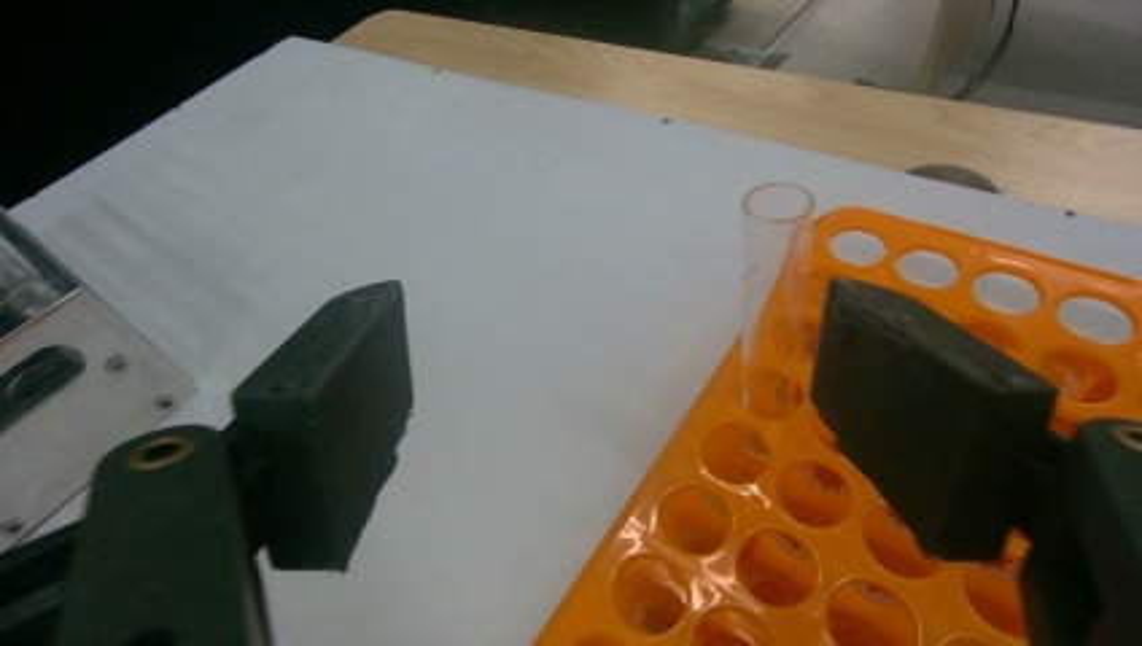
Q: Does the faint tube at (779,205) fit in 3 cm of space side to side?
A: Yes.
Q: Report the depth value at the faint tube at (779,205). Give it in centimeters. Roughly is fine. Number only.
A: 13
